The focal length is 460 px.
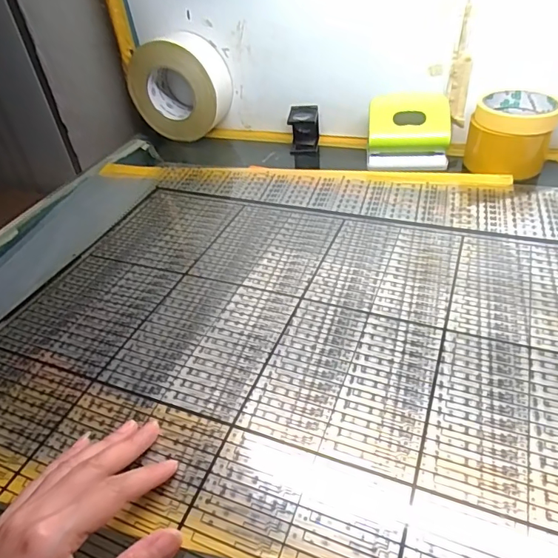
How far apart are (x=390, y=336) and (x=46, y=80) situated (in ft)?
2.883

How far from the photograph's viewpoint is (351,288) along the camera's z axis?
0.418m

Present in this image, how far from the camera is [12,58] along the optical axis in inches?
40.79

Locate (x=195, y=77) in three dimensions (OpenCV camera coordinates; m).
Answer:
(-0.117, -0.283, 0.647)

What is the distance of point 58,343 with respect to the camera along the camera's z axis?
1.298ft

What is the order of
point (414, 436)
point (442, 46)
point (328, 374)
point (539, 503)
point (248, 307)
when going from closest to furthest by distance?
point (539, 503)
point (414, 436)
point (328, 374)
point (248, 307)
point (442, 46)

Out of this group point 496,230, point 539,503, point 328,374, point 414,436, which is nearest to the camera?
point 539,503

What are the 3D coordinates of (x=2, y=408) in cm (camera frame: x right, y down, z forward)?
(-21.0, 9.9, 35.0)

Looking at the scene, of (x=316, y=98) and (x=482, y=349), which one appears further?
(x=316, y=98)

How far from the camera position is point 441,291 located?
40.4cm

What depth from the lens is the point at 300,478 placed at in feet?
0.931

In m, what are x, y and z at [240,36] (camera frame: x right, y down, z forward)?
(-0.054, -0.341, 0.647)

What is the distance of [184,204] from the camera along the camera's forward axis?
0.568 metres

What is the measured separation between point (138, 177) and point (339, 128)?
298 mm

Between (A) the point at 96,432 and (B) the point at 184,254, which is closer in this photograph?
(A) the point at 96,432

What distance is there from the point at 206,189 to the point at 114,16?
1.000ft

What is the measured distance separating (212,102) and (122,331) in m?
0.403

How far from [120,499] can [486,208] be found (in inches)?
17.46

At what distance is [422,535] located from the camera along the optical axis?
0.825 ft

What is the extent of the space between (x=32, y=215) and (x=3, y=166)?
73.5 centimetres

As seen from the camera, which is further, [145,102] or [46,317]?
[145,102]

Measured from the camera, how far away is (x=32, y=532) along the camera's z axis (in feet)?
0.742

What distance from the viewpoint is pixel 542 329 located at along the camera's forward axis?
1.181 ft
